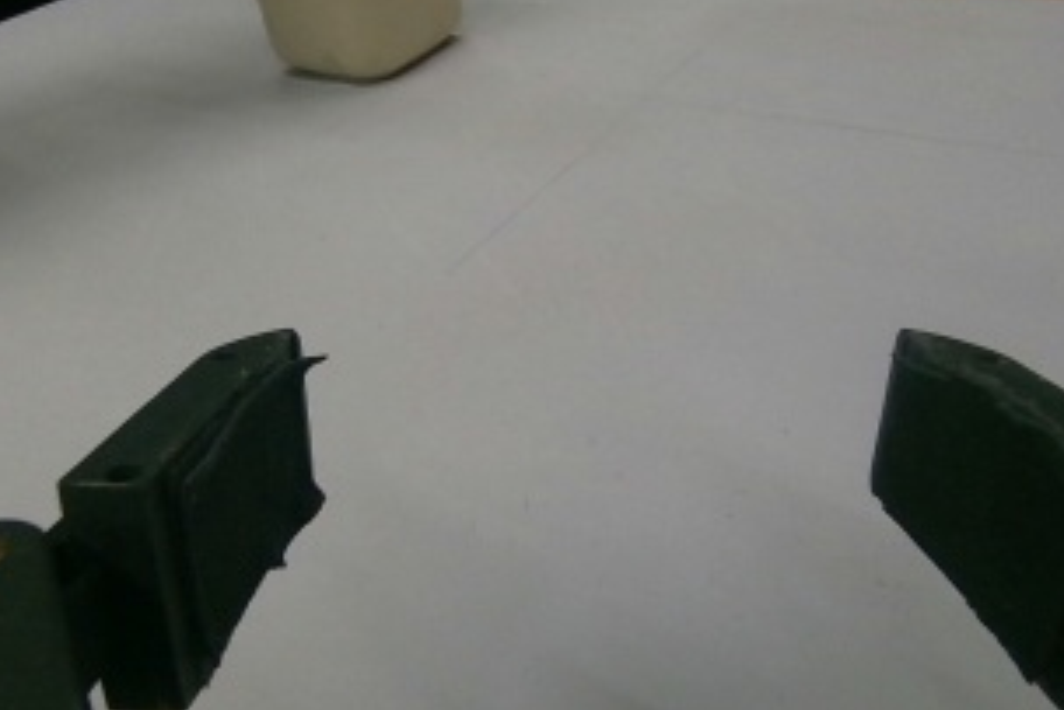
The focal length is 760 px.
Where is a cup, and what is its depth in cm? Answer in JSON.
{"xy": [351, 5], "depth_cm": 33.6}
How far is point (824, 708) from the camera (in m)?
0.130
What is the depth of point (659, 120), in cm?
29.9
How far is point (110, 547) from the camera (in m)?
0.067
